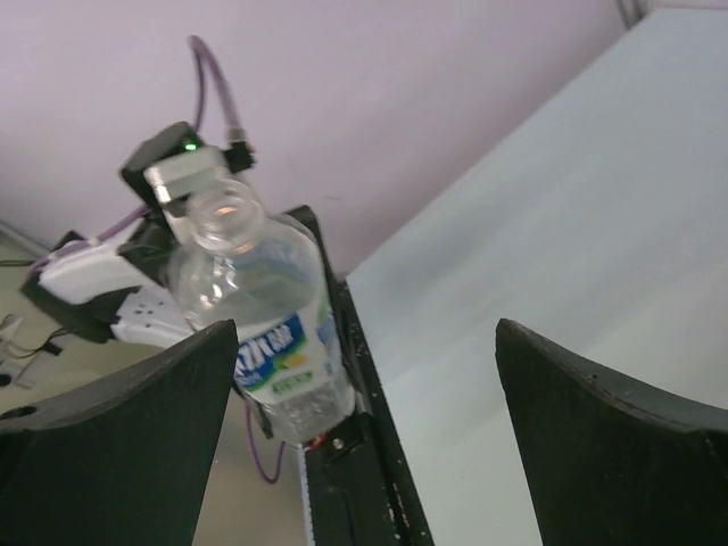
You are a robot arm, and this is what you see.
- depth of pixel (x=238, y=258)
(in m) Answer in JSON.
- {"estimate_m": 0.190}
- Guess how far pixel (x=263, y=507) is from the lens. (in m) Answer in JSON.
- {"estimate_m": 0.648}
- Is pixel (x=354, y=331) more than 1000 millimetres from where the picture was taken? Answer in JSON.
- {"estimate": false}
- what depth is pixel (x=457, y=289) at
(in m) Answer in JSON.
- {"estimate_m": 0.651}
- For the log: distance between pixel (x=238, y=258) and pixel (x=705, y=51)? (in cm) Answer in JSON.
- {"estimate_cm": 72.0}
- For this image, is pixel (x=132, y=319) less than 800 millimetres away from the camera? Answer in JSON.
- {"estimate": true}
